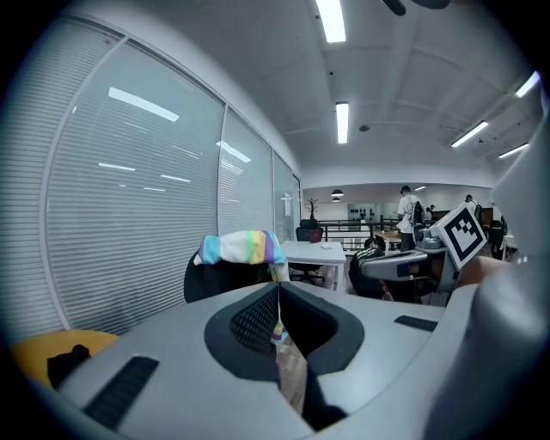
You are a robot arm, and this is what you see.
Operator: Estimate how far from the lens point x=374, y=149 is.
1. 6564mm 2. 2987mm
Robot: 2.
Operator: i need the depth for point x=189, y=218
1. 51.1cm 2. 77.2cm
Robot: 2.
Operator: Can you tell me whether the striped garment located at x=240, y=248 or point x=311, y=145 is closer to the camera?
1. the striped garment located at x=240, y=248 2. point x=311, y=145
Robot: 1.
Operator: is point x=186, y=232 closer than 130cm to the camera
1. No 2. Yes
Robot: 2.
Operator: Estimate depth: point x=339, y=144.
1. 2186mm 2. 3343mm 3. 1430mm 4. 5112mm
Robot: 2.
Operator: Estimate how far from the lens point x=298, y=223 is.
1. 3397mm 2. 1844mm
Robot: 1.
